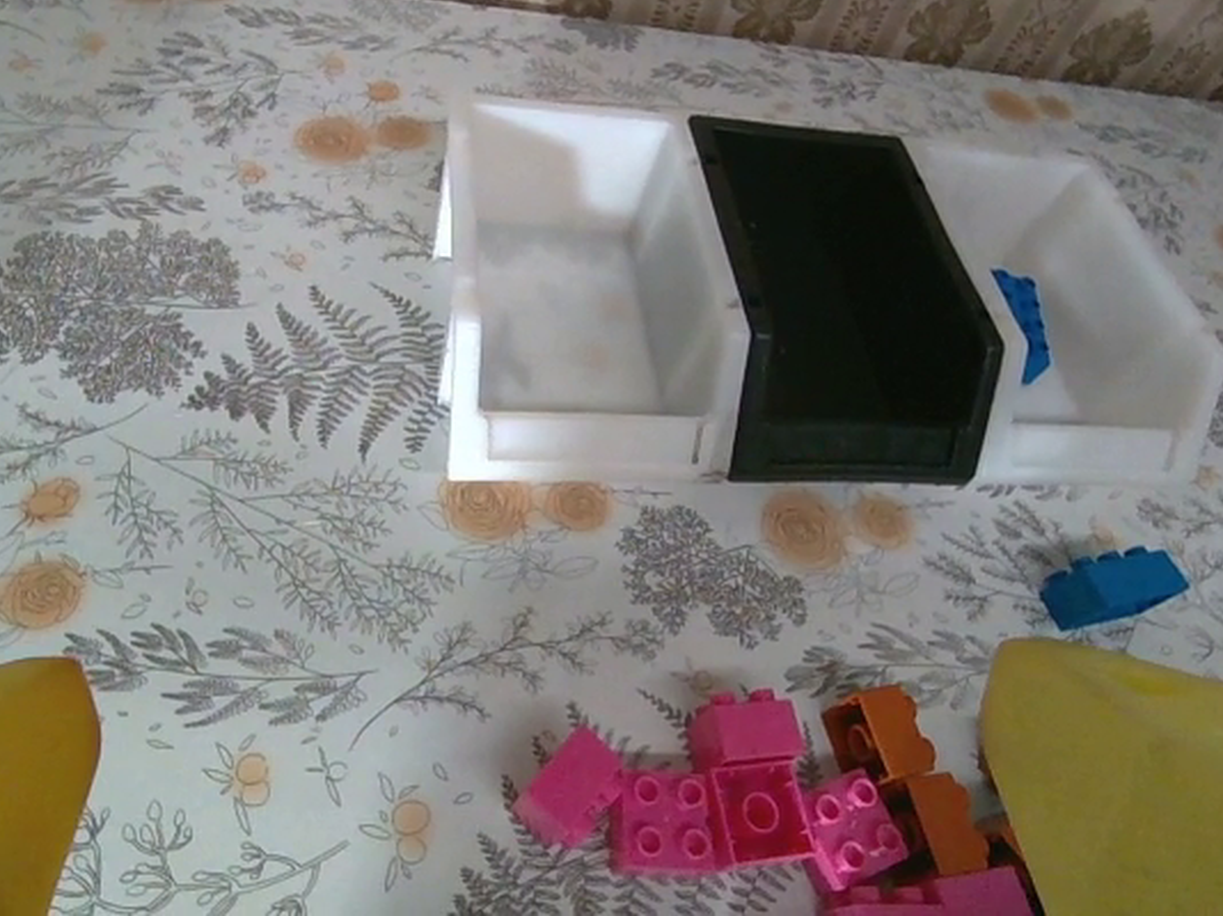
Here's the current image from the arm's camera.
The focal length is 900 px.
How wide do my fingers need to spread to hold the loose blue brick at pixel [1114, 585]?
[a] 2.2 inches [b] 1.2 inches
b
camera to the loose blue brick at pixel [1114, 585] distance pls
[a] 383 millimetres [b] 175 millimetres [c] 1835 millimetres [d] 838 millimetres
a
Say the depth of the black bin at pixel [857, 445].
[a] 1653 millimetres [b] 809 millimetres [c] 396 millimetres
c
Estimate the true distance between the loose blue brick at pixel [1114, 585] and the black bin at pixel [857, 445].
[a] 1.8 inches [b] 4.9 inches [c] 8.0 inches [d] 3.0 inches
b
